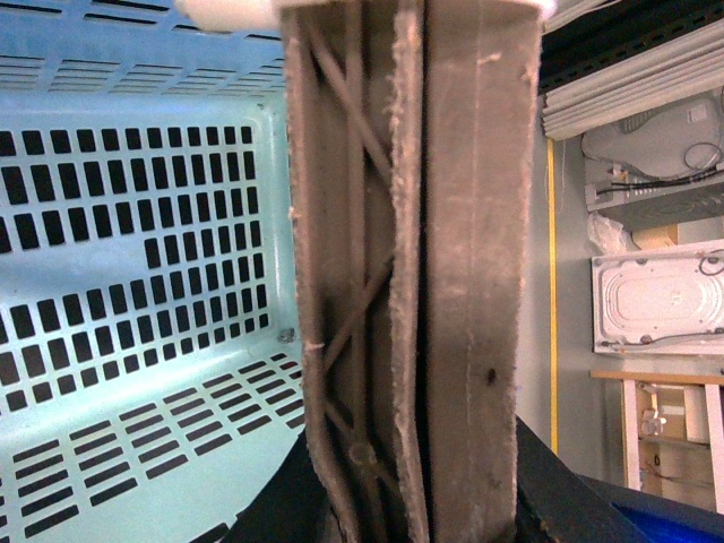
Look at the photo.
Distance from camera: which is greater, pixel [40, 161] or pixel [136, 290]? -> pixel [136, 290]
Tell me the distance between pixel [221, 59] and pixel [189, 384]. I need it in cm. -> about 23 centimeters
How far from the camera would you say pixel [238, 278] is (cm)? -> about 36 centimeters
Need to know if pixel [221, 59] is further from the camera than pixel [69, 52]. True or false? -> true
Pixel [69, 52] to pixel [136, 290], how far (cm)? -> about 16 centimeters
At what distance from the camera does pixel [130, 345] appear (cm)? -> about 32 centimeters
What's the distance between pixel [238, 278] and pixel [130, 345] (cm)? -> about 9 centimeters
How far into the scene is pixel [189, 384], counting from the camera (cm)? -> about 34 centimeters
